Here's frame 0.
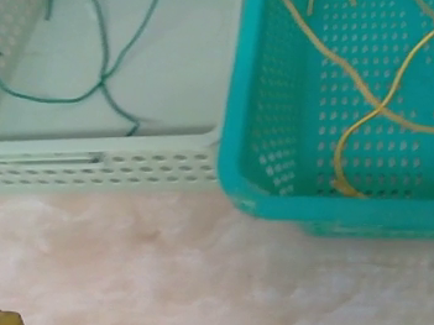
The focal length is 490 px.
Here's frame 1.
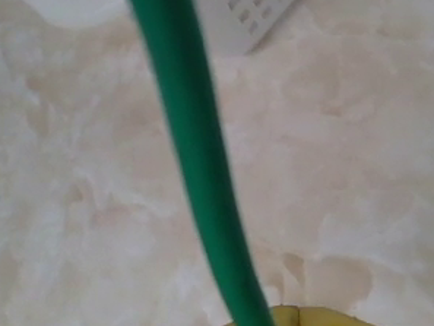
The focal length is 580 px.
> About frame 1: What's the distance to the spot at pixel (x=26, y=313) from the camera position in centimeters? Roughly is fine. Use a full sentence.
Looking through the camera, the spot at pixel (x=26, y=313) is about 30 centimetres away.
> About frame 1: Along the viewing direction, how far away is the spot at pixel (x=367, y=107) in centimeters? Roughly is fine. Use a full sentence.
Along the camera's viewing axis, the spot at pixel (x=367, y=107) is 25 centimetres out.
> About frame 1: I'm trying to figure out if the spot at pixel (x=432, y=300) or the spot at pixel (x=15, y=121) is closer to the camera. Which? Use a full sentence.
Of the spot at pixel (x=432, y=300) and the spot at pixel (x=15, y=121), the lower depth value goes to the spot at pixel (x=432, y=300).
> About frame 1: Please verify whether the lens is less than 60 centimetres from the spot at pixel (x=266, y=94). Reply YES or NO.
YES
